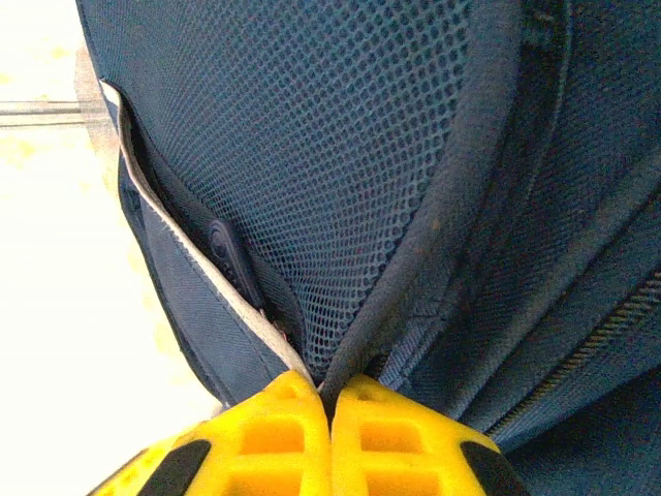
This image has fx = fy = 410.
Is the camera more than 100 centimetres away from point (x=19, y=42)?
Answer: no
